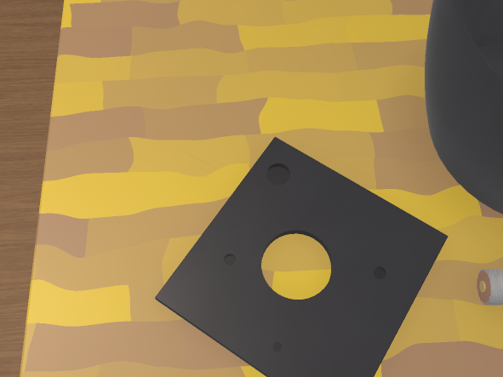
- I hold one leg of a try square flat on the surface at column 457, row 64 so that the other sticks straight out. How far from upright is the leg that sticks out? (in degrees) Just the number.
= 85
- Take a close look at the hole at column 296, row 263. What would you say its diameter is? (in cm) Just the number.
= 5.4
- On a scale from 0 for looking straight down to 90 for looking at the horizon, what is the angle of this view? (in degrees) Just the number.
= 24
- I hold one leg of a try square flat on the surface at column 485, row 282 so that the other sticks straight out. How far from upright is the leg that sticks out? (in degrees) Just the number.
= 84
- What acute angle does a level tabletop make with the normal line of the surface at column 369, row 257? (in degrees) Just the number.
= 90
